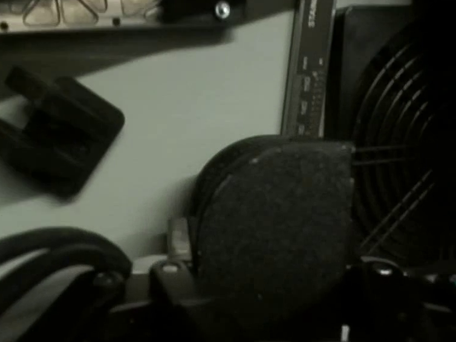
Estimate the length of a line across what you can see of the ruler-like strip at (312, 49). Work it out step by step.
True size ≈ 1.7 cm
Edge pixels: (291, 47), (330, 51)
Size in the image = √((330 - 291)² + (51 - 47)²) = 39 px
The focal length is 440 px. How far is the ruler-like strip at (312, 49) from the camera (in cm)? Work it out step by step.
Distance = focal length · true size / size in the image = 440 · 1.7 / 39 = 19.2 cm
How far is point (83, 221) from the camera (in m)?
0.18
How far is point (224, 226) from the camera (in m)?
0.13
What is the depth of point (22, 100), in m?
0.17
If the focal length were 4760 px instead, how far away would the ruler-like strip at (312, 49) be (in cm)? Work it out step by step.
Distance = focal length · true size / size in the image = 4760 · 1.7 / 39 = 207.5 cm
